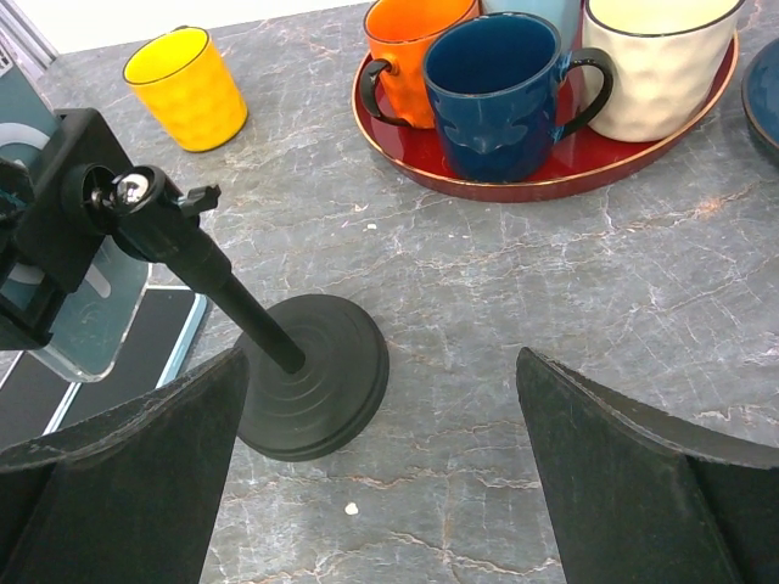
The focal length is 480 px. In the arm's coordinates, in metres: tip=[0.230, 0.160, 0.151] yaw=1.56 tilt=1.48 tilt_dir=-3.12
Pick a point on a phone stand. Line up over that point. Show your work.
Phone stand: pixel (314, 349)
Where the gripper would land: (453, 470)
Error right in the image ≈ -0.079 m
Error up in the image ≈ 0.075 m
Image right, in the arm's axes = (cos(yaw), sin(yaw)) = (cos(1.56), sin(1.56)) = (0.011, 1.000)
Image up, in the arm's axes = (-sin(yaw), cos(yaw)) = (-1.000, 0.011)
Move = error right × image right + error up × image up = -0.079 × (0.011, 1.000) + 0.075 × (-1.000, 0.011) = (-0.076, -0.078) m
Target = tip + move = (0.230, 0.160) + (-0.076, -0.078) = (0.154, 0.082) m
Distance to move = √((-0.076)² + (-0.078)²) = 0.109 m
Lined up before moving (within 0.02 m)? 0.109 ≥ 0.02, so no
